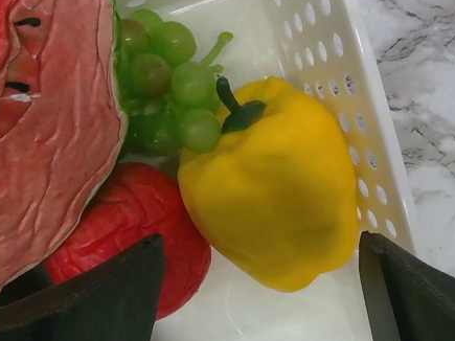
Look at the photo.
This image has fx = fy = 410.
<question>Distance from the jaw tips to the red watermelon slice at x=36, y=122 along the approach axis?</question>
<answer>11 millimeters.</answer>
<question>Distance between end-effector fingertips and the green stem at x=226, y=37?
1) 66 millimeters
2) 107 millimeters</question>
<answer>2</answer>
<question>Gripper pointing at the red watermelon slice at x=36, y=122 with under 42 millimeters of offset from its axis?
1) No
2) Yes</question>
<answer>1</answer>
